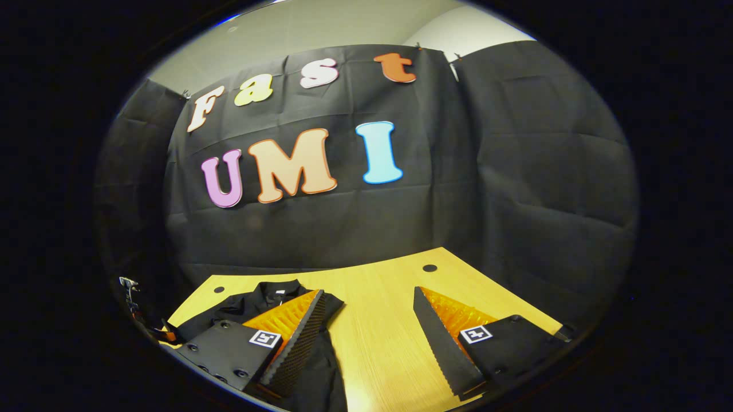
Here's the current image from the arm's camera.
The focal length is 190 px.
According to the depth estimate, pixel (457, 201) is 776 millimetres from the camera.
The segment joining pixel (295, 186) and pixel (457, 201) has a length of 709 millimetres.
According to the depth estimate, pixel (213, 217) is 714 millimetres from the camera.
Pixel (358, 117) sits 681 millimetres from the camera.
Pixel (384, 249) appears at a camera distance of 799 millimetres.
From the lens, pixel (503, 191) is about 675 millimetres away.
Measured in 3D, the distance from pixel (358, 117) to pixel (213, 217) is 858 millimetres.
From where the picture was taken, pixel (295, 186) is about 730 millimetres away.
